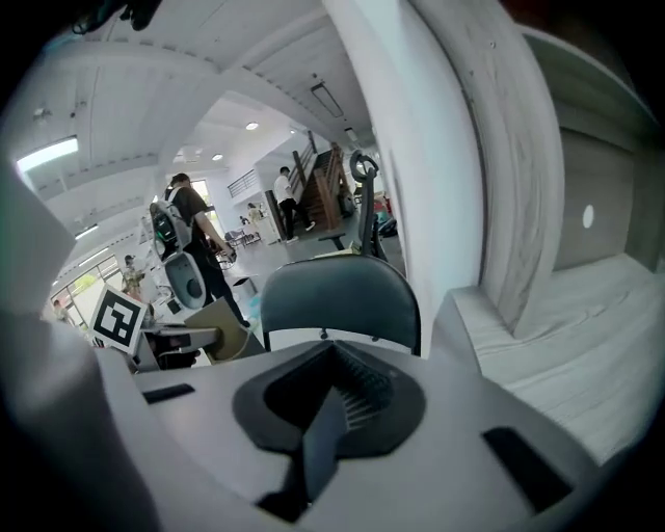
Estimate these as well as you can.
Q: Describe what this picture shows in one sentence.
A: A wide-angle view from a gripper in a bright white indoor space, with a dark padded chair in front, people standing in the background, and a wooden staircase behind them.
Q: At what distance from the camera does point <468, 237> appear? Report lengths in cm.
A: 20.1 cm
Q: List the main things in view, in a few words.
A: Gripper, dark chair, people, staircase, black-and-white marker, ceiling lights, pale wooden furniture
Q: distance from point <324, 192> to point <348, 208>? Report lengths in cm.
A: 128.6 cm
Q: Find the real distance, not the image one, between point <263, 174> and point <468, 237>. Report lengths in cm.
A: 432.3 cm
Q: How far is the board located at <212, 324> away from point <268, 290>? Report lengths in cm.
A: 18.9 cm
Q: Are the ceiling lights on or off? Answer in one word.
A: On
